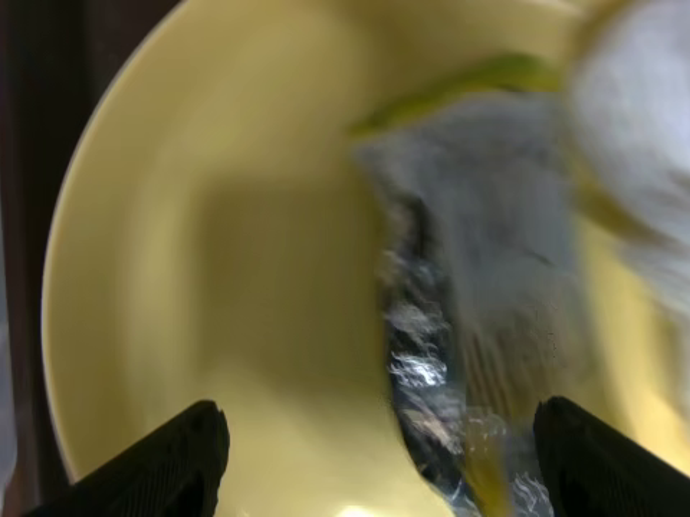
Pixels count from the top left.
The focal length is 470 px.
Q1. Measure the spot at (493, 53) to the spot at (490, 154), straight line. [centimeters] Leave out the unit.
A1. 3.0

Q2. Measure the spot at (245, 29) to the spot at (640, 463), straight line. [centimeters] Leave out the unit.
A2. 10.9

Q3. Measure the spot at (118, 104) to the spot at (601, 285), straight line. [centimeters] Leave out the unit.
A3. 11.1

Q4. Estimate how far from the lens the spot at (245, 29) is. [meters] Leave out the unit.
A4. 0.104

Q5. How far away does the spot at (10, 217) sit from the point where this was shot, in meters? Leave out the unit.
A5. 0.115

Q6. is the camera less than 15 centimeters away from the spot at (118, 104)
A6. yes

